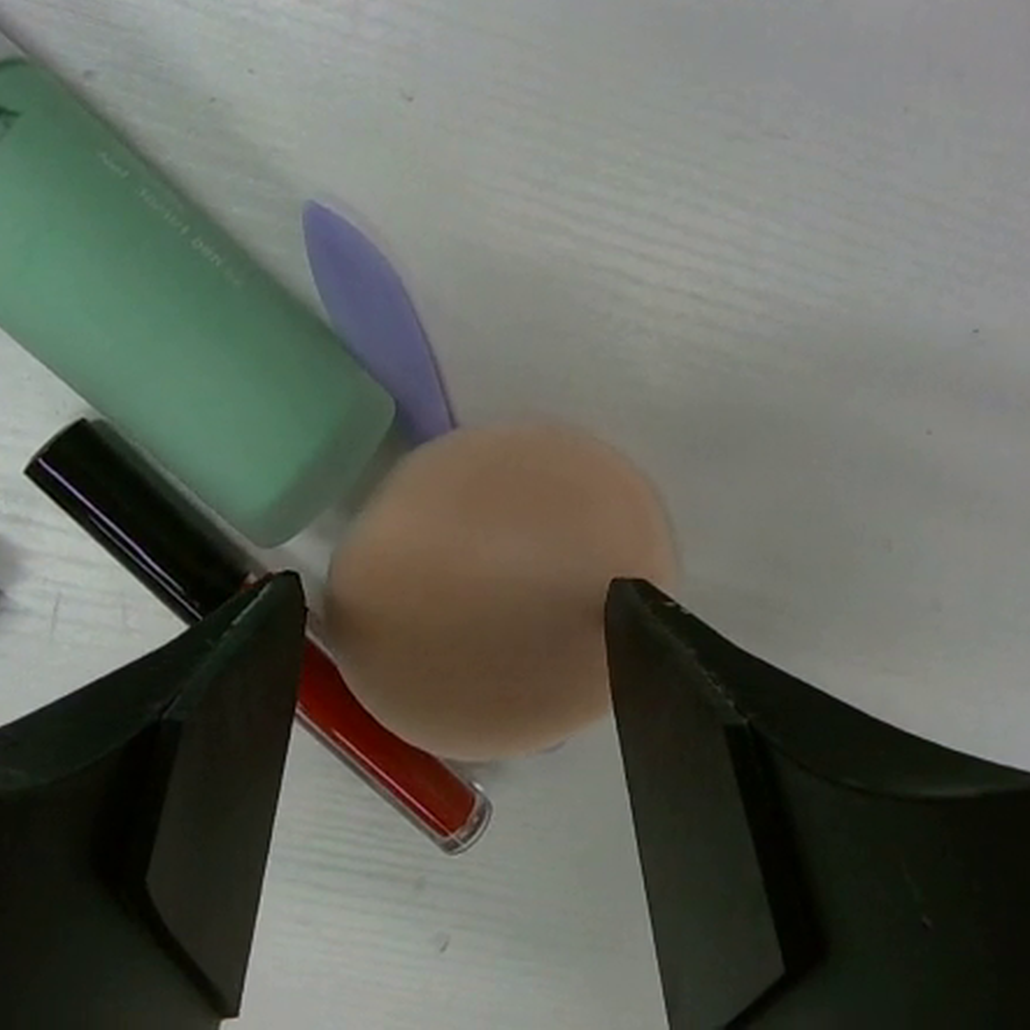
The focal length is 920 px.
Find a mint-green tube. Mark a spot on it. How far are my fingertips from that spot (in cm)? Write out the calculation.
Where the fingertips would meet: pixel (450, 596), depth ≈ 14.9 cm
Mint-green tube: pixel (10, 191), depth ≈ 11.5 cm
Forward = object depth − fingertip depth = 11.5 − 14.9 = -3.4 cm
Right of the fingertips ≈ -5.6 cm
Down from the fingertips ≈ -5.6 cm
Distance = √(forward² + right² + down²) = √((-3.4)² + (-5.6)² + (-5.6)²) = 8.6 cm
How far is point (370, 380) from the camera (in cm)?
13.7
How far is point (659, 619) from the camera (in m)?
0.12
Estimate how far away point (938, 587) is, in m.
0.17
